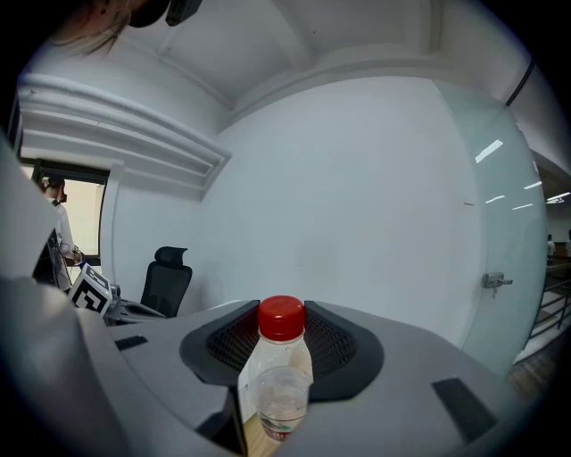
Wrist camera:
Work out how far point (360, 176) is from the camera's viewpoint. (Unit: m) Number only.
0.687
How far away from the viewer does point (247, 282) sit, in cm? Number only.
104.5
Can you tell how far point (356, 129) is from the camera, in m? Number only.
0.693
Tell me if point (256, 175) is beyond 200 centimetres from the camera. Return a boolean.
false
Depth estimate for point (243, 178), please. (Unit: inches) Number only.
44.9
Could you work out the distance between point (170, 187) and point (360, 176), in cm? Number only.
171.0
